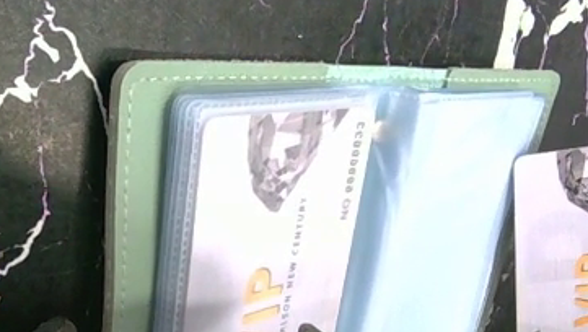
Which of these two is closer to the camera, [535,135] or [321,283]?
[321,283]

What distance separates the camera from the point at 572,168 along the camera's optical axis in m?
0.23

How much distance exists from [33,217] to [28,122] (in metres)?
0.02

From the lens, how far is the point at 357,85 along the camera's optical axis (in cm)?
17.6

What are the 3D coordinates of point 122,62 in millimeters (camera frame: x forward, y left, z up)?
(135, 33, 20)

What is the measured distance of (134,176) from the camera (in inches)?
5.34

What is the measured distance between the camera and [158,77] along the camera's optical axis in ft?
0.45

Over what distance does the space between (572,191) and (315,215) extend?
100 millimetres

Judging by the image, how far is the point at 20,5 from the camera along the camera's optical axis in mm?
118

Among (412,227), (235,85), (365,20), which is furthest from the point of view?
(412,227)

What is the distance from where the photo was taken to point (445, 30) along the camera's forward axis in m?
0.20

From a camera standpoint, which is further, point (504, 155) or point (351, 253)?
point (504, 155)

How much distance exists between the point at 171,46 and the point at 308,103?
33mm

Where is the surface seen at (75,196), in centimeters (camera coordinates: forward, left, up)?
(13.5, 4.3, -0.6)

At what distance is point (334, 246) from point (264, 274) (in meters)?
0.02

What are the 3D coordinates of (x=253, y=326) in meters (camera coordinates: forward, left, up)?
(0.165, 0.010, -0.038)

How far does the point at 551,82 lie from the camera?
23.7 centimetres

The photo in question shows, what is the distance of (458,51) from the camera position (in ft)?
0.69

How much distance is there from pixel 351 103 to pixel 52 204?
0.237ft

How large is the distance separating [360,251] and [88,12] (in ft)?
0.32

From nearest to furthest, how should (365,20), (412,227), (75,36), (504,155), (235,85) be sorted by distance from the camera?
(75,36), (235,85), (365,20), (412,227), (504,155)

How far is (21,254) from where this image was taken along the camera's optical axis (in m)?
0.13

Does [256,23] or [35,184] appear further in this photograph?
[256,23]
